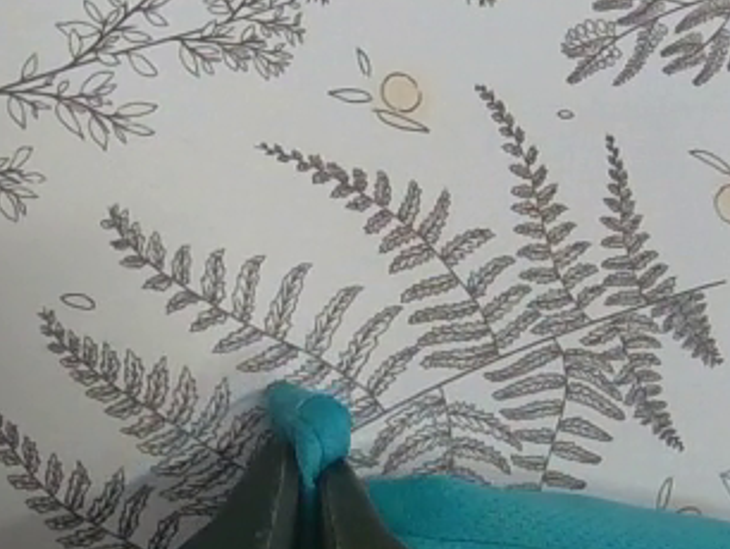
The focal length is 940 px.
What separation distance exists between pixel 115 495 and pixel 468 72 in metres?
0.098

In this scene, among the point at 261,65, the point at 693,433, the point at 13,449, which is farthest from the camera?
the point at 693,433

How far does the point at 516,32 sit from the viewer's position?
0.181 metres

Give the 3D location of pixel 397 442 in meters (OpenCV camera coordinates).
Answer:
(0.006, 0.029, 0.162)

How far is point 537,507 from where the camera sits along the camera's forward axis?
163 millimetres

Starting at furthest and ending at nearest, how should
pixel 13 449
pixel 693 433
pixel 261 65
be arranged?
pixel 693 433 > pixel 261 65 > pixel 13 449

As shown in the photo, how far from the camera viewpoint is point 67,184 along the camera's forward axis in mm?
148

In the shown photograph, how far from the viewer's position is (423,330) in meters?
0.166

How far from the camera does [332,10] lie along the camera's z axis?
169 mm

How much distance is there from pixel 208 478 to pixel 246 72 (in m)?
0.068

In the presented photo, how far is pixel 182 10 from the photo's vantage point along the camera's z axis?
159 millimetres

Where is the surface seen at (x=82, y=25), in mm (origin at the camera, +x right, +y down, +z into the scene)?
(-46, -40, 153)

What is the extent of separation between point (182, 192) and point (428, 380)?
2.10 inches

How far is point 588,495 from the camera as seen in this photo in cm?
17.3

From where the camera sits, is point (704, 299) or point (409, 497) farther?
point (704, 299)

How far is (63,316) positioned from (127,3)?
5.3 centimetres

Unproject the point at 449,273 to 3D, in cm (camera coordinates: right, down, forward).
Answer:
(1.5, 0.0, 17.0)

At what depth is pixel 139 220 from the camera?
15.1 cm

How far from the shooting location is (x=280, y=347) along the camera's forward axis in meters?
0.157

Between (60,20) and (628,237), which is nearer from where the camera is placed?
(60,20)

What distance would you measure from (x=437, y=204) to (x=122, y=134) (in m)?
0.056
